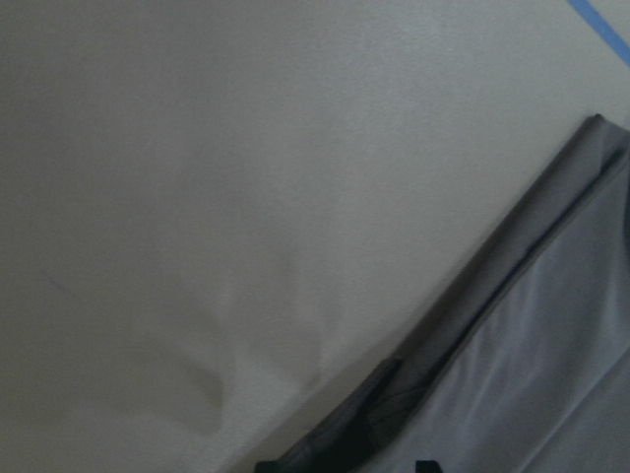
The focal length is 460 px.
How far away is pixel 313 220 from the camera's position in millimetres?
187

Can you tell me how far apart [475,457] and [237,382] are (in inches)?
5.36

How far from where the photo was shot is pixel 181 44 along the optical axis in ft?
0.526

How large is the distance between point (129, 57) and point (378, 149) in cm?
10.2

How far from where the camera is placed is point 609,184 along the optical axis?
0.259 meters

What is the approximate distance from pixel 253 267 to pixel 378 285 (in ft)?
0.191

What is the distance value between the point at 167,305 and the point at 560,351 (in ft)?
0.707

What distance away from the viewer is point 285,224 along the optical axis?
0.596ft

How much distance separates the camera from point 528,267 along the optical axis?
0.235m

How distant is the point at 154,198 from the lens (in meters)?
0.160

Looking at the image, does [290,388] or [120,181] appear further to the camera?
[290,388]

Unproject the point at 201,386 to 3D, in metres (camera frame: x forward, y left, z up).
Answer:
(0.172, 0.043, -0.055)

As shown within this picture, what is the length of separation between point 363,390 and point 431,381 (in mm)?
35

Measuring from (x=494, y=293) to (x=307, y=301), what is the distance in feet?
0.331

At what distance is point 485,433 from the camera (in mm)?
235

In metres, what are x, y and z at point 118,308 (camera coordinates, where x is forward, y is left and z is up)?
(0.158, 0.068, -0.024)

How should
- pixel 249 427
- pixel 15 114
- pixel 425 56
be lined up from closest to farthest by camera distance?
pixel 15 114 < pixel 249 427 < pixel 425 56

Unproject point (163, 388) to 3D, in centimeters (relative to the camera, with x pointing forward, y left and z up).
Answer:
(16.6, 5.5, -5.4)

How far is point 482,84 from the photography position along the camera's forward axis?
0.718 feet

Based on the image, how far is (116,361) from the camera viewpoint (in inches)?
6.26

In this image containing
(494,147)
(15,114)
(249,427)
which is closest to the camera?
(15,114)

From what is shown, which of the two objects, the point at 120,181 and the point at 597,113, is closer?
the point at 120,181
